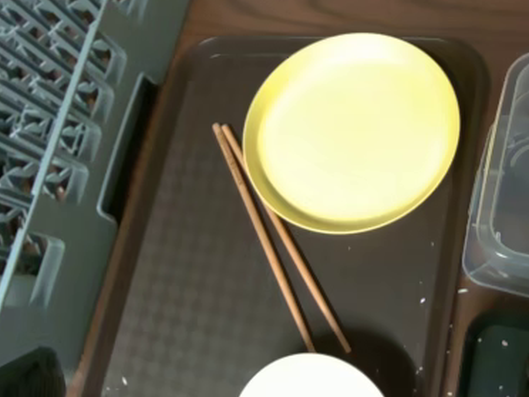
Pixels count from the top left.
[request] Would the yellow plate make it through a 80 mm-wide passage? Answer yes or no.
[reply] No
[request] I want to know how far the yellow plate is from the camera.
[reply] About 413 mm
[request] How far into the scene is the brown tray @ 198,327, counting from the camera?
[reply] About 408 mm
